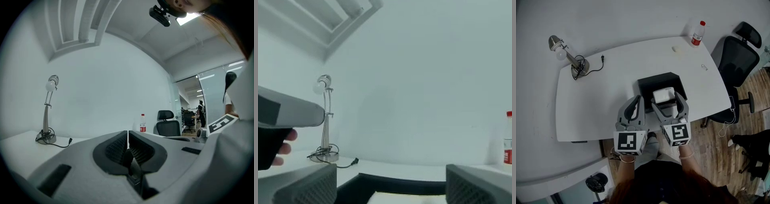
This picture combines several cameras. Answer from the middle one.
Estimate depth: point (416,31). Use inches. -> approx. 27.3 inches
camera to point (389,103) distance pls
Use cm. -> approx. 66.4 centimetres
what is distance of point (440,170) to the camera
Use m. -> approx. 0.452 metres
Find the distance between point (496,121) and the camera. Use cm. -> approx. 44.4 centimetres
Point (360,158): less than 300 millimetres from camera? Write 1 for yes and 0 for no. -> 0
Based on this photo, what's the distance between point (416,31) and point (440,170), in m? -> approx. 0.771 metres
